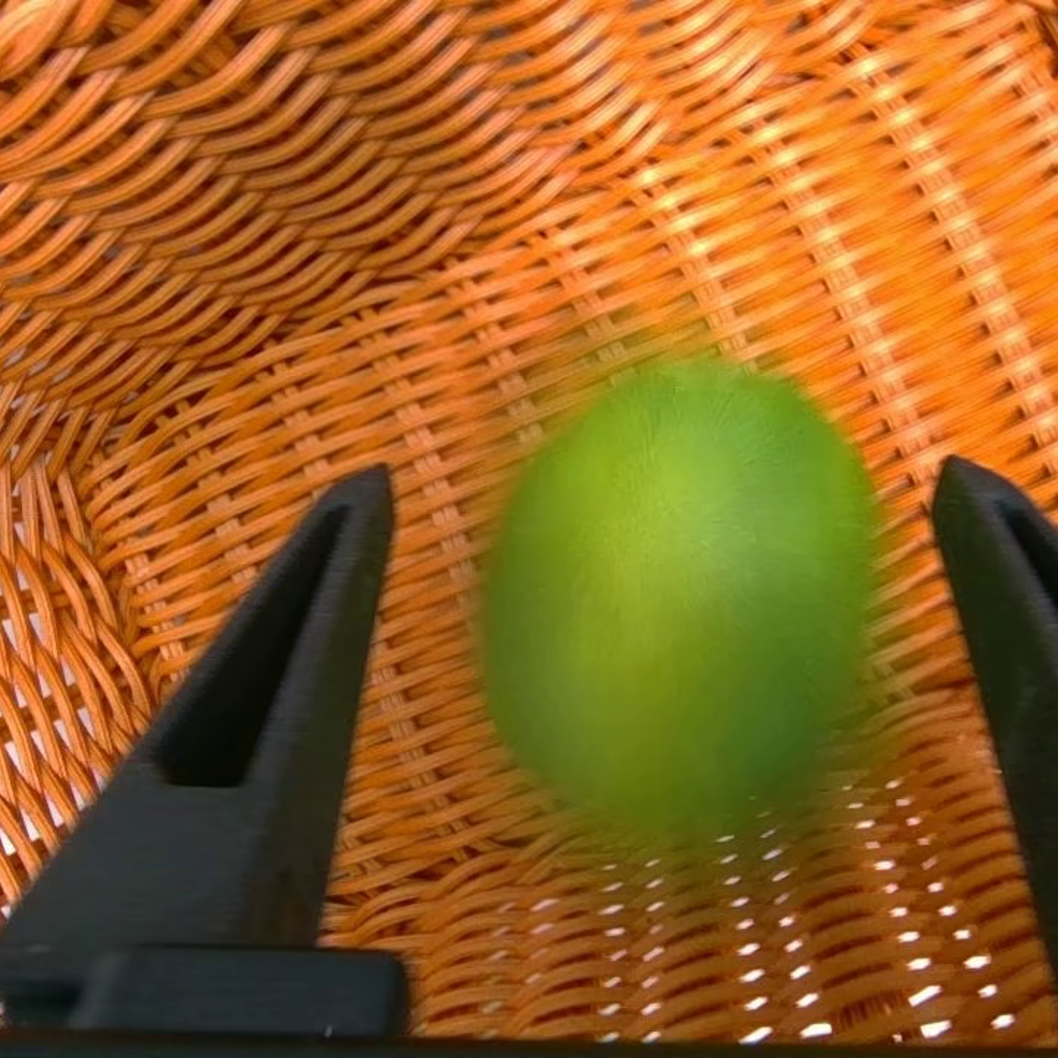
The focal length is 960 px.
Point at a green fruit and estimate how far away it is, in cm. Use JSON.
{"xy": [753, 563], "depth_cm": 17.4}
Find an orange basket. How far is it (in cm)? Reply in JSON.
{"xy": [146, 259], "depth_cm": 17.7}
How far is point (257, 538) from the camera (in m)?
0.211
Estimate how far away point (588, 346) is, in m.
0.195
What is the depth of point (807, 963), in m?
0.142
